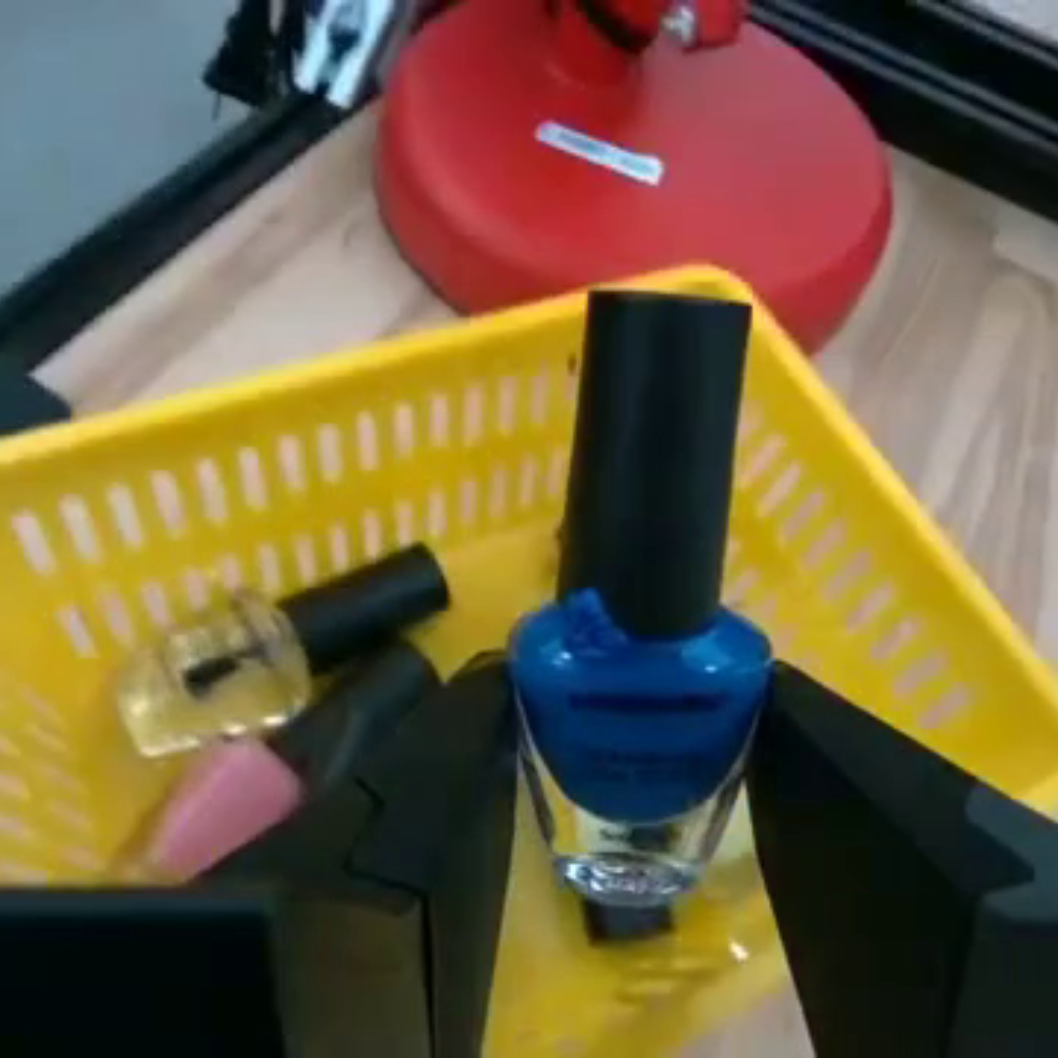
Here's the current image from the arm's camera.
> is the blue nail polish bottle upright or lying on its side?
upright
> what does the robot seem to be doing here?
it seems to be picking up or putting down a bottle of nail polish at a yellow basket.
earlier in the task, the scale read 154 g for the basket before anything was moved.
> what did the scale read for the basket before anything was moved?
the scale read 154 g.
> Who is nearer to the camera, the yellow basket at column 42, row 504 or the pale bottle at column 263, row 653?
yellow basket
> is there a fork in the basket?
no
